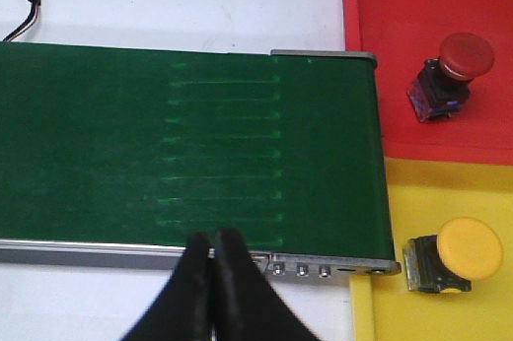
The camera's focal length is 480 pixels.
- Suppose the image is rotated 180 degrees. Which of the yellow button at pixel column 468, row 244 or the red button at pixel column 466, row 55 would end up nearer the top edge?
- The yellow button
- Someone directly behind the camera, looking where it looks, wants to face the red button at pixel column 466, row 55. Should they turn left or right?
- Right
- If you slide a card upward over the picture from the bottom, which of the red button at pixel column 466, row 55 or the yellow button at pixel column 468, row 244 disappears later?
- The red button
